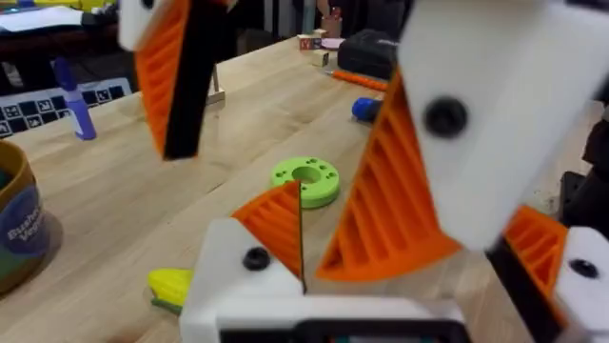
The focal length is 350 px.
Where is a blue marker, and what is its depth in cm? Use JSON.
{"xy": [74, 101], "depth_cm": 49.3}
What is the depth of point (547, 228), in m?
0.187
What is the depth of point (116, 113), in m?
0.585
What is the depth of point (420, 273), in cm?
35.9
